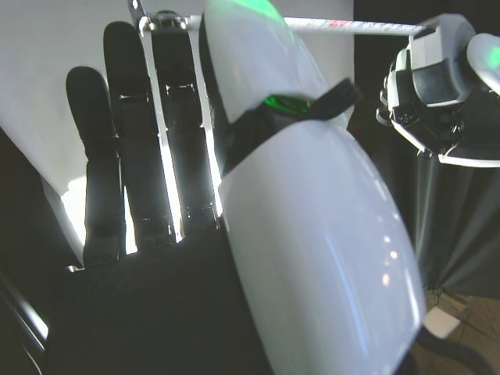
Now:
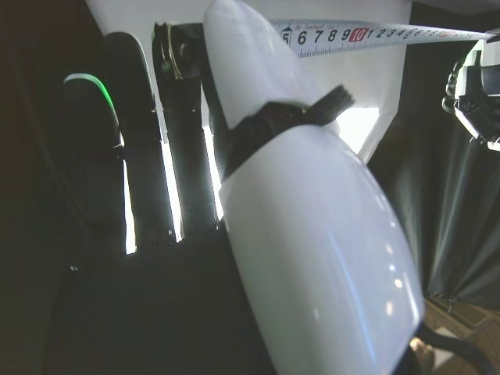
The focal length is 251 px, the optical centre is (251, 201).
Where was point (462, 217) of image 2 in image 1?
[437, 206]
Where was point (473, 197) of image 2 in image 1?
[446, 183]
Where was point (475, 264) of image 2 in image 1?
[456, 254]
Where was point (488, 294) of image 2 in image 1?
[474, 282]
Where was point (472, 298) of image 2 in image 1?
[457, 287]
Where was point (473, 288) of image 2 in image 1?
[457, 278]
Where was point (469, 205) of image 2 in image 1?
[444, 193]
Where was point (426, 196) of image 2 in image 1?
[395, 187]
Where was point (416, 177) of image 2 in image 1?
[381, 168]
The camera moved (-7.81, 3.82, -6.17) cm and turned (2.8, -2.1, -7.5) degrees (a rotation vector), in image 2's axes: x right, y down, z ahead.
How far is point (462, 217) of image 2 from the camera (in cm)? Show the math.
Match in image 1: (437, 206)
Lens distortion: too large to triangulate
Depth by eye ~ 43.9 cm
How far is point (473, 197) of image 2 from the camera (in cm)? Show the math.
Match in image 1: (446, 183)
Lens distortion: too large to triangulate
Depth by eye ~ 41.9 cm
